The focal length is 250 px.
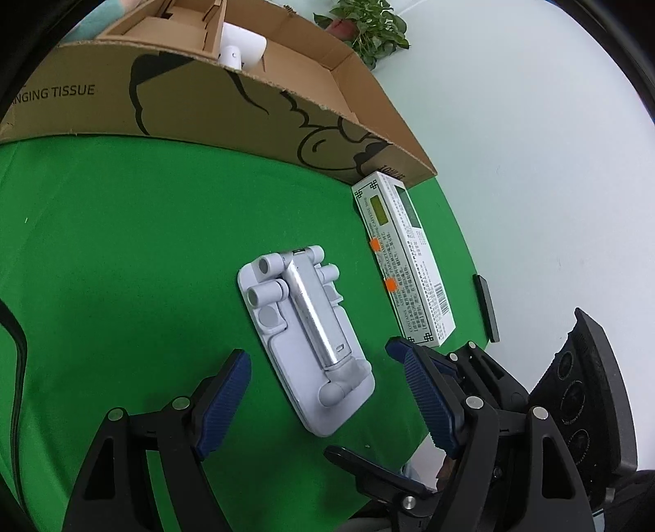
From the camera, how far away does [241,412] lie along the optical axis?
11.5cm

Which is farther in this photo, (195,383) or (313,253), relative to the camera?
(313,253)

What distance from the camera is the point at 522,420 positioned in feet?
0.201

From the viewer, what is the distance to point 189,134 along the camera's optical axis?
0.131 metres

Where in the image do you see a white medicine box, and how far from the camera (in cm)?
[403,260], 23.7 cm

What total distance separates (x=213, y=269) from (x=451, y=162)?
2.506ft

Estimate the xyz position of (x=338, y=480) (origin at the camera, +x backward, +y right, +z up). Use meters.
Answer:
(-0.135, 0.007, -0.135)

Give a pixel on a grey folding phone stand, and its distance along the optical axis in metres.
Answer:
(305, 340), 0.144 metres

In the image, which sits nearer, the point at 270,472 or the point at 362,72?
the point at 270,472

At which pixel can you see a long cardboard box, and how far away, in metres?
(229, 107), 0.119 metres

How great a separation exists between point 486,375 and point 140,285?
225 millimetres

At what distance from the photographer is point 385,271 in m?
0.252

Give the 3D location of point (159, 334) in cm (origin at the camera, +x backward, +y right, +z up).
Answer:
(-10.1, -8.2, -2.4)

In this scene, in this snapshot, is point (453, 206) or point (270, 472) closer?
point (270, 472)

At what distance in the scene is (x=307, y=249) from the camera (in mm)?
157

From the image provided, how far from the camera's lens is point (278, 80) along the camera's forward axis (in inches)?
9.55

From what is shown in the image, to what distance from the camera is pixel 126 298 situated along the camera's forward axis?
9.3cm

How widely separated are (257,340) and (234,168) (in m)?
0.124

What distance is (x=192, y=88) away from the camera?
94 mm

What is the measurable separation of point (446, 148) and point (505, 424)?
0.809 meters
